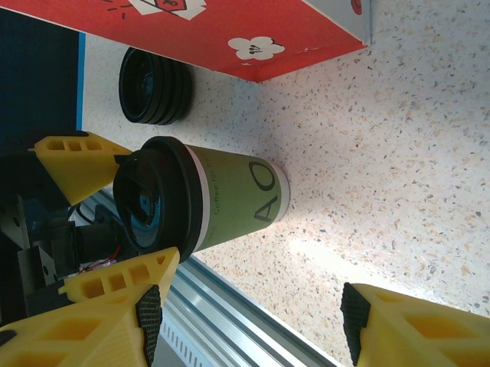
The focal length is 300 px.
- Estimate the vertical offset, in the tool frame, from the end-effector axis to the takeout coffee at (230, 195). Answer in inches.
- down: 0.8 in
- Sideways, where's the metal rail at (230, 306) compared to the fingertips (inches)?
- left: 0.7 in
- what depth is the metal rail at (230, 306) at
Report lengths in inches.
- 12.9 in
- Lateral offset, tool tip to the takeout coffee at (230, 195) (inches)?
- left: 0.5 in
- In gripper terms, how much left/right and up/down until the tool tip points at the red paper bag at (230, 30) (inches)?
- left: 0.5 in, up: 3.0 in
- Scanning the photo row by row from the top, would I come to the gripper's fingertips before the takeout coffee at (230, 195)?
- no
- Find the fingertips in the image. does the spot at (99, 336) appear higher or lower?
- lower
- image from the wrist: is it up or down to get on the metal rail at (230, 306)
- down
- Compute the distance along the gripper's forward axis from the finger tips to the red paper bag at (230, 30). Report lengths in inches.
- 5.5 in
